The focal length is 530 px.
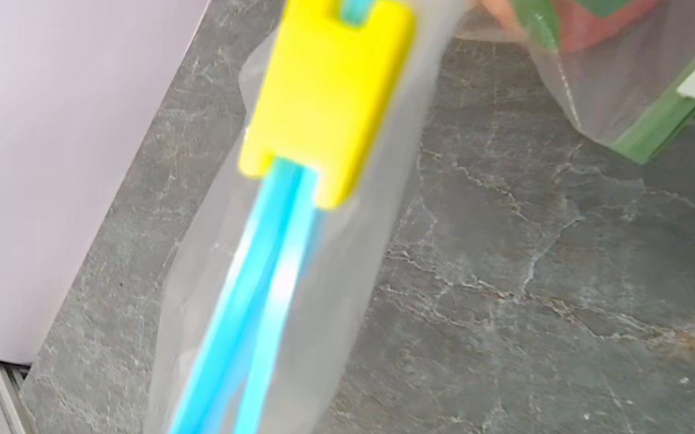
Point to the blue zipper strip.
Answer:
[252, 392]

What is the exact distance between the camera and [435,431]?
27.5 centimetres

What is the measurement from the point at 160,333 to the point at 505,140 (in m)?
0.26

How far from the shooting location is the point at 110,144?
513mm

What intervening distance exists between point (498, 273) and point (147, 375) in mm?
258

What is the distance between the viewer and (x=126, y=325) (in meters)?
0.42

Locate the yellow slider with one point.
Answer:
[330, 88]

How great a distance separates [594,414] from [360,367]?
4.19 inches

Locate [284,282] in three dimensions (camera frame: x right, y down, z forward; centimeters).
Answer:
(-0.9, 0.8, 7.2)

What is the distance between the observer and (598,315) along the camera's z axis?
263 millimetres

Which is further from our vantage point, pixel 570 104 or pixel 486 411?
pixel 486 411

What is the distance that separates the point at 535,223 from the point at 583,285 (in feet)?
0.11

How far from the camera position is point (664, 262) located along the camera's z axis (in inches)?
10.19

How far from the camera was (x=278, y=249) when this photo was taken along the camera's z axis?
7.4cm

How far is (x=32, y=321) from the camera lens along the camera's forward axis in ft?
1.70

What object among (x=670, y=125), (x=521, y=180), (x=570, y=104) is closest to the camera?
(x=670, y=125)

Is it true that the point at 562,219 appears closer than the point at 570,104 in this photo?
No

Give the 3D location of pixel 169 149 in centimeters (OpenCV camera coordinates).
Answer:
(-15.8, -5.8, 46.0)

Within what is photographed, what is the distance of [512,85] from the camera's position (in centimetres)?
31.9
